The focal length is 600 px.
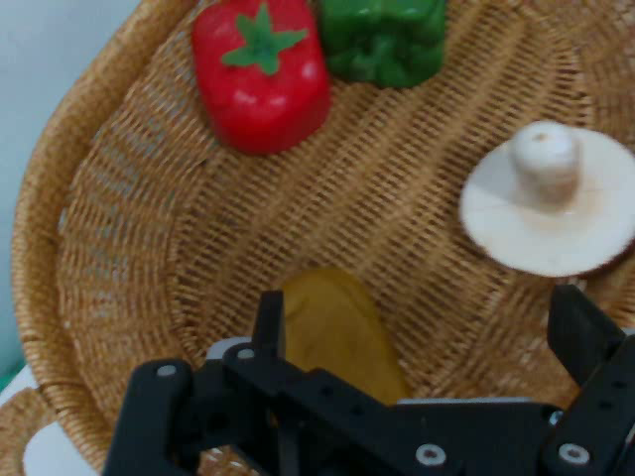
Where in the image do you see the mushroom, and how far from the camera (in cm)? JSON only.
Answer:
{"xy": [548, 203], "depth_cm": 25.8}

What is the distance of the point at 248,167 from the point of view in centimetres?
33.7

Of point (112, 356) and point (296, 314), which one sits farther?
point (112, 356)

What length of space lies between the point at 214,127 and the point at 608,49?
215mm

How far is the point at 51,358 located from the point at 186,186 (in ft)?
0.399

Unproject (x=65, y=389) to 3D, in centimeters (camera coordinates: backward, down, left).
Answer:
(-24.5, 6.2, 10.2)

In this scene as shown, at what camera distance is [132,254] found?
0.318 m

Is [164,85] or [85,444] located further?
[164,85]

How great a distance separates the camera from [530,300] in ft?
0.962

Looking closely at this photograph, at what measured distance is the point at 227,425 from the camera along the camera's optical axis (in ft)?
0.439

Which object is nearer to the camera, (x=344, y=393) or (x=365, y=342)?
(x=344, y=393)

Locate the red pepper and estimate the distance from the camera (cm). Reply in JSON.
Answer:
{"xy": [261, 72], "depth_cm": 28.2}

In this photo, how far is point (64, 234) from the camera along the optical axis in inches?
11.29

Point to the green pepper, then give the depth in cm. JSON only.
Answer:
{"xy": [383, 39], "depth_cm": 30.3}

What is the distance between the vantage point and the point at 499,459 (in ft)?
0.333

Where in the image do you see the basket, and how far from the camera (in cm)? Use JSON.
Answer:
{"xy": [110, 238], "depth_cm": 31.1}

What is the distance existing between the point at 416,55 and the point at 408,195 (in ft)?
0.238

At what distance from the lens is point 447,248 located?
0.310 meters

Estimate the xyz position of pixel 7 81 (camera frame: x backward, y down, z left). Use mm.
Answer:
(-388, -100, 199)

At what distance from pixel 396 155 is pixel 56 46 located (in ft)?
0.773

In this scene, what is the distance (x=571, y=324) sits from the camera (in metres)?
0.167
